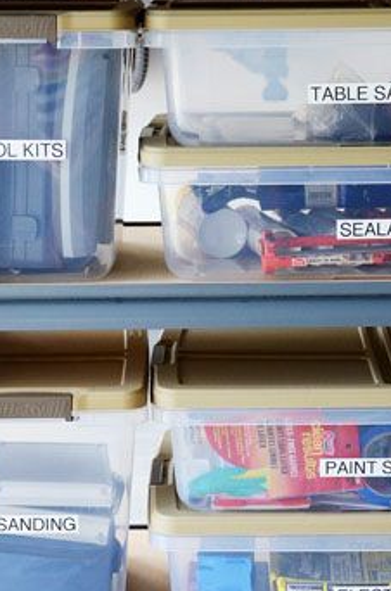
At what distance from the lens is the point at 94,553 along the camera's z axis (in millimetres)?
1658

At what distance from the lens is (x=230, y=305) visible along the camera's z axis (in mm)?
1571

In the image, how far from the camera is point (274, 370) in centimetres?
172

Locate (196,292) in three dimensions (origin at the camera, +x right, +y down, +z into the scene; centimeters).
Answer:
(0, 0, 157)

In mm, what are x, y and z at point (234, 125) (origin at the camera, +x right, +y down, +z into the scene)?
(43, -187, 1582)

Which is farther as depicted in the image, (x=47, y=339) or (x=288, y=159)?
(x=47, y=339)

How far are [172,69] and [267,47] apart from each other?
108mm

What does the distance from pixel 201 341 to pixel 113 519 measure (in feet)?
0.92

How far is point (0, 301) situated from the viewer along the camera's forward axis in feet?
5.19

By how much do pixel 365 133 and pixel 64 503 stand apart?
54 centimetres

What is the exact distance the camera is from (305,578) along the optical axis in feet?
5.44

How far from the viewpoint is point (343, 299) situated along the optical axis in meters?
1.57

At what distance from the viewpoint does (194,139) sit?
62.5 inches

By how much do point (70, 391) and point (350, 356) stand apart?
14.5 inches

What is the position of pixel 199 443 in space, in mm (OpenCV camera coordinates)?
(5, 168, 1647)

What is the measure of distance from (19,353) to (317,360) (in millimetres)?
373

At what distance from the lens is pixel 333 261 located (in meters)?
1.60

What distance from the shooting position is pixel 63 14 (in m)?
1.53

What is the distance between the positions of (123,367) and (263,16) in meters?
0.47

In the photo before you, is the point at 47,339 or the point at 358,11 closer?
the point at 358,11
